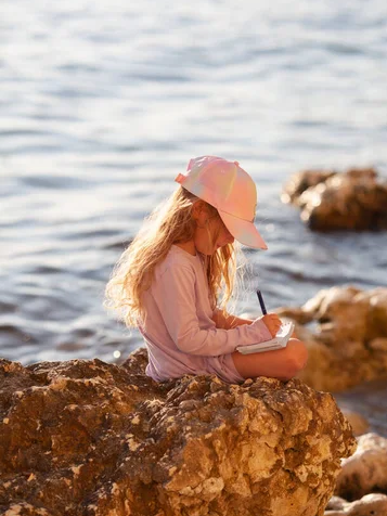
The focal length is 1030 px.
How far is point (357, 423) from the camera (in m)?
6.068
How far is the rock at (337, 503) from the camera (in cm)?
489.8
